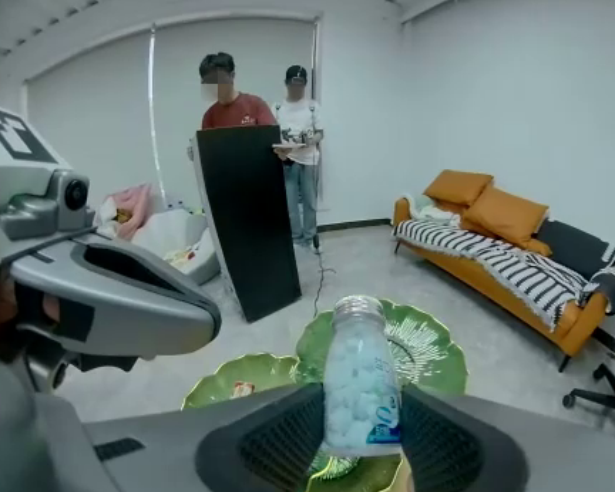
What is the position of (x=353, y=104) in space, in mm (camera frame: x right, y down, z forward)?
(460, -1678, 2343)

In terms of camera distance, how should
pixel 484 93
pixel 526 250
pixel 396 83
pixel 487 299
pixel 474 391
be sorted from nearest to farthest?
pixel 474 391 < pixel 526 250 < pixel 487 299 < pixel 484 93 < pixel 396 83

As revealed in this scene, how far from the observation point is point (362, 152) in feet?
8.394

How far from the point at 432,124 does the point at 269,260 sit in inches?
84.82

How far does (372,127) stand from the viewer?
2454 millimetres

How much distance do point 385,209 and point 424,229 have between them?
4.484 feet

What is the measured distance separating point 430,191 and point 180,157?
2.646 m

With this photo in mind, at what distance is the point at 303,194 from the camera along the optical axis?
215.9 centimetres

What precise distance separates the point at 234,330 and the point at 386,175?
249.7cm

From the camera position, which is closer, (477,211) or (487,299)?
(487,299)

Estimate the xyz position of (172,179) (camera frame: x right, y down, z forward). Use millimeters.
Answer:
(-1547, -773, 2408)

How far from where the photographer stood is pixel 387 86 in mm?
2277

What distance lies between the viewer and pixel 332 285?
164.8cm

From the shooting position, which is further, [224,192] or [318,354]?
[224,192]

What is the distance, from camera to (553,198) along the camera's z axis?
0.917 metres

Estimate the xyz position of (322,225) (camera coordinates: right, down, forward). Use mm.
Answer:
(186, -267, 2811)

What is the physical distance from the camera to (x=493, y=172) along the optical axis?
4.530ft

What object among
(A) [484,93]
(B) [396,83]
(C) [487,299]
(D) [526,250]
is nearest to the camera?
(D) [526,250]

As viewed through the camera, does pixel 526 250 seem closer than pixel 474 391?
No

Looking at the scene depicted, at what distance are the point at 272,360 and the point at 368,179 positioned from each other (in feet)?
8.951

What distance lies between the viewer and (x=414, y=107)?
213.8cm

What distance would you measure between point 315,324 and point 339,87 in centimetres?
279.9

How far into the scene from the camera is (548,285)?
26.30 inches
